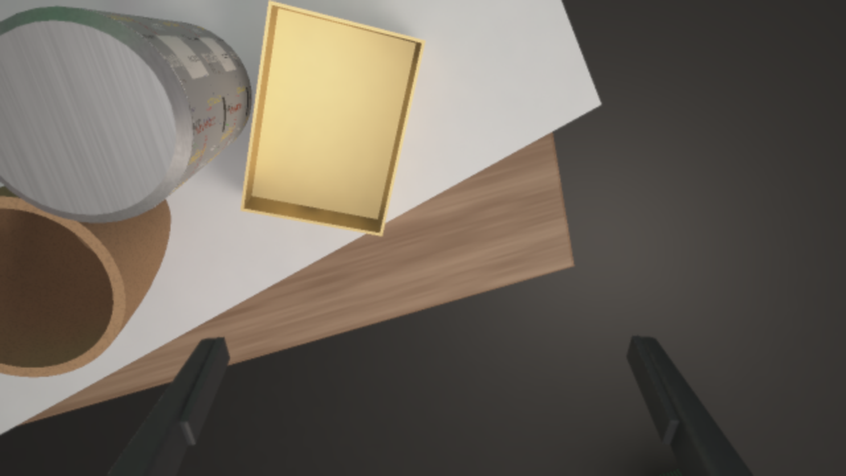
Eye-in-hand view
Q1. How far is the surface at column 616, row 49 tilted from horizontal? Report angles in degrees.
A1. 0

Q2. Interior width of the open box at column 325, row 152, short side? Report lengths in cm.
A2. 7.1

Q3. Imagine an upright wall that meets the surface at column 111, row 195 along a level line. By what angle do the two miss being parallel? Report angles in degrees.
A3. 90

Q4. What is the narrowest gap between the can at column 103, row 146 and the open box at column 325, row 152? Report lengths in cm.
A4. 0.4

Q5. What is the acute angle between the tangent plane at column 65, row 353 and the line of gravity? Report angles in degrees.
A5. 1

